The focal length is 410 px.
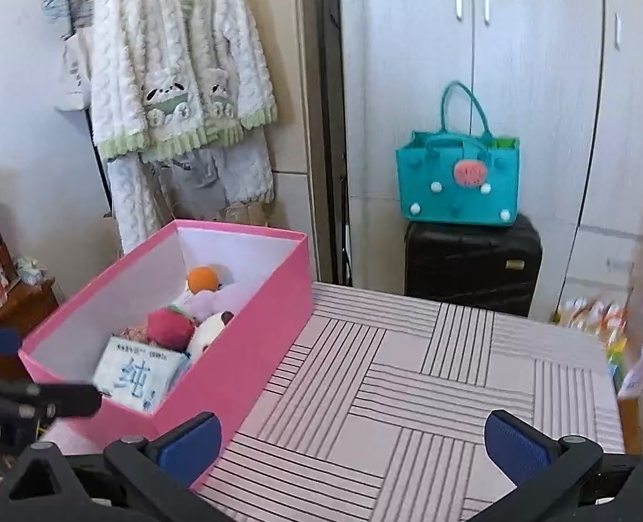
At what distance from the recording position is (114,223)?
4.623 ft

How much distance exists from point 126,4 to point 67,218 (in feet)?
2.917

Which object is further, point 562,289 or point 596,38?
point 562,289

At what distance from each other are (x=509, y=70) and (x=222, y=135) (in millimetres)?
798

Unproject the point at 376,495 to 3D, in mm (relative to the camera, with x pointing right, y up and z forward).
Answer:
(44, -190, 298)

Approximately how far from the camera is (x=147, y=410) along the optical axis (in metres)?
0.365

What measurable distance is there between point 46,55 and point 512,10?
4.815ft

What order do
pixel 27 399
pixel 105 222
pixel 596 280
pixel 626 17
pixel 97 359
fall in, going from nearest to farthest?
pixel 27 399, pixel 97 359, pixel 626 17, pixel 596 280, pixel 105 222

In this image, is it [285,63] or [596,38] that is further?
[285,63]

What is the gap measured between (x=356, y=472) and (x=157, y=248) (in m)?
0.372

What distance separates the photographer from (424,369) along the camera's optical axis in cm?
42.4

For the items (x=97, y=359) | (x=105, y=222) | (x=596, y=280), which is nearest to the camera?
(x=97, y=359)

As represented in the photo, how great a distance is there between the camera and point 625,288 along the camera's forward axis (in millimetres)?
1065

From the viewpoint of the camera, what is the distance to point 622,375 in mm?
1036

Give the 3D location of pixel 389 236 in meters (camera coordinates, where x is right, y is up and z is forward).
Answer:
(0.208, 0.078, 1.282)

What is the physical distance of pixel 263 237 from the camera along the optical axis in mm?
497

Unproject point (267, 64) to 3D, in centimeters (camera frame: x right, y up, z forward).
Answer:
(-17.9, 64.0, 123.3)

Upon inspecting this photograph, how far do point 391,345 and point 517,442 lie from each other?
1.207ft

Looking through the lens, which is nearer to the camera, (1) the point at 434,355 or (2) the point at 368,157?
(1) the point at 434,355

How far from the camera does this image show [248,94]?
1.146 meters

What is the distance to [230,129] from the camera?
1.153 meters

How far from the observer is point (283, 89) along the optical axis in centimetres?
126.3

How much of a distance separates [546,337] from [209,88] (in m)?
1.020
